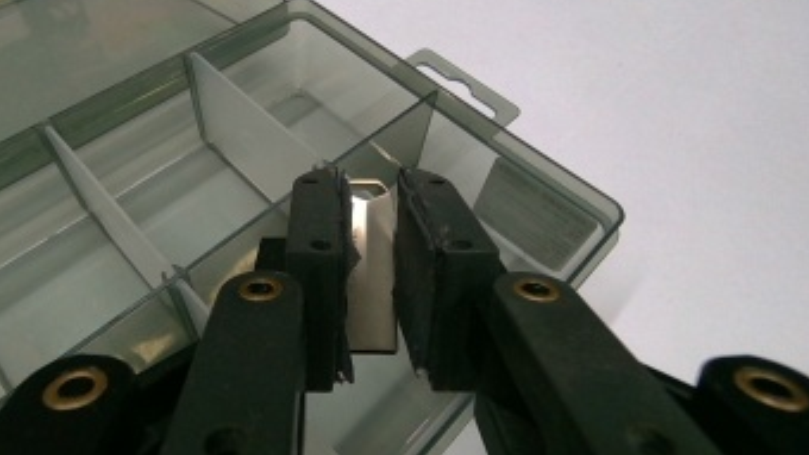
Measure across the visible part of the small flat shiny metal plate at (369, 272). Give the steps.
Actual span ≈ 3.0 cm
Edges: (372, 198), (372, 353)
Apparent span = 353 - 198 = 155 px
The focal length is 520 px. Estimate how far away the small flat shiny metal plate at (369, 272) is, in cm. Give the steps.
Distance = focal length · actual span / apparent span = 520 · 3.0 / 155 = 10.1 cm
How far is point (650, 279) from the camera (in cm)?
17.2
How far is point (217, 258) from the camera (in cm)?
12.5
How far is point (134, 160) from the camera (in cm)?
18.3
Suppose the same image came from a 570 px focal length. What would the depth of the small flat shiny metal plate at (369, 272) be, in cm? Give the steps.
Distance = focal length · actual span / apparent span = 570 · 3.0 / 155 = 11.0 cm
